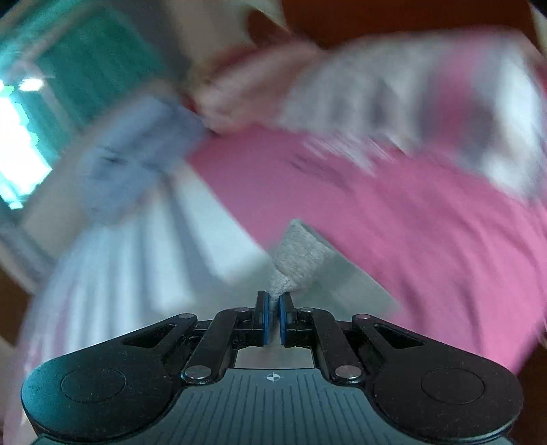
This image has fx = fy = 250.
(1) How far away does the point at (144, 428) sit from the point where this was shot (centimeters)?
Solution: 3.5 centimeters
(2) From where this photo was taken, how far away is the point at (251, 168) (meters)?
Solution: 0.464 meters
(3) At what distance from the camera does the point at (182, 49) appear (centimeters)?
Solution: 131.1 centimeters
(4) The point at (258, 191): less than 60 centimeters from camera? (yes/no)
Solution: yes
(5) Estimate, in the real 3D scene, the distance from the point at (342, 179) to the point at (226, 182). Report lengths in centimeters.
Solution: 23.5 centimeters
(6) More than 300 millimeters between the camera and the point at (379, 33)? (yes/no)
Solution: yes
